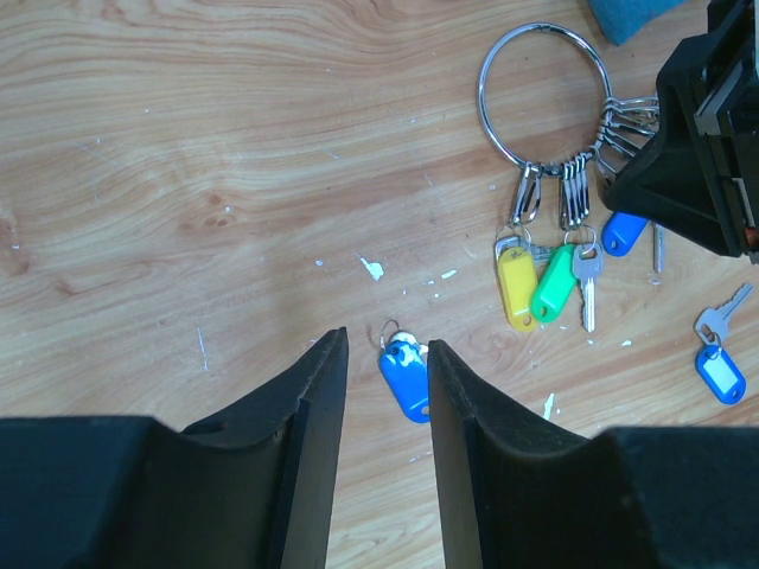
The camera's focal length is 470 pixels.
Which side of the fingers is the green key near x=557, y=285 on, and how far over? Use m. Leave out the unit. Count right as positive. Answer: 0.096
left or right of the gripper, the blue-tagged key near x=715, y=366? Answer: right
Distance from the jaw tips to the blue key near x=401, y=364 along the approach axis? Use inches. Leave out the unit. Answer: 1.8
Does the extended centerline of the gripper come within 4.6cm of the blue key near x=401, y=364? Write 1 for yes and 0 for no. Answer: 0
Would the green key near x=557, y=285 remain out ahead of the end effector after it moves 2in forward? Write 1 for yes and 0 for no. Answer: 1
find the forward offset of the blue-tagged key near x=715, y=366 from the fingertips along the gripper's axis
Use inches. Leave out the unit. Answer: 3.0
